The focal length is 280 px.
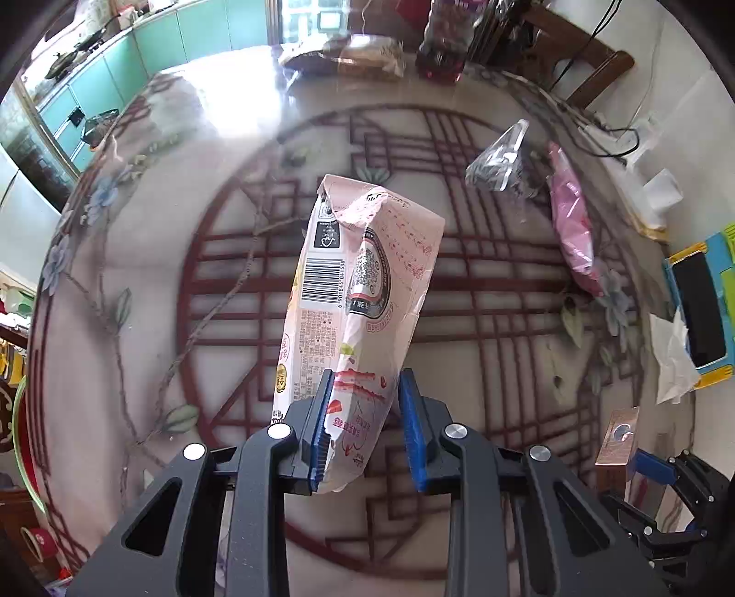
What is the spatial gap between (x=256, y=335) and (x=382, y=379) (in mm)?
87

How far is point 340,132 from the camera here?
216 mm

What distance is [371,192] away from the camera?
142mm

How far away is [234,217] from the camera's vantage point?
0.590ft

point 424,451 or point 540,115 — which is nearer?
point 424,451

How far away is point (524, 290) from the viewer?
0.189 meters

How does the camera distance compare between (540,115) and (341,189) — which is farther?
(540,115)

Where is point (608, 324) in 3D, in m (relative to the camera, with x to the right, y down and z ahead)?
(0.226, 0.014, 0.193)

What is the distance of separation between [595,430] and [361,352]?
0.714ft

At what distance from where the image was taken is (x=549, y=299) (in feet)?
0.624

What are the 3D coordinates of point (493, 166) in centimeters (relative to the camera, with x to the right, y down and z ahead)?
(9.8, -11.3, 18.6)

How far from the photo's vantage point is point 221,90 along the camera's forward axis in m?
0.231

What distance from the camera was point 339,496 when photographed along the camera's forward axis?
5.34 inches

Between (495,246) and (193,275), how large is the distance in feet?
0.720

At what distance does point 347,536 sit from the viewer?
0.419ft

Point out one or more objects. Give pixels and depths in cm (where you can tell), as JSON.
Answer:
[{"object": "white crumpled tissue", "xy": [673, 353]}, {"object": "blue-framed tablet", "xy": [700, 312]}, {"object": "pink snack wrapper", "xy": [362, 285], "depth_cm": 11.2}, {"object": "pink plastic bag", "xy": [572, 225], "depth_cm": 17.6}, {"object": "round table", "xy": [183, 193], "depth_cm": 18.2}]

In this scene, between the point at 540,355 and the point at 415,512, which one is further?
the point at 540,355

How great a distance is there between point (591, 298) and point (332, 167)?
25.4cm
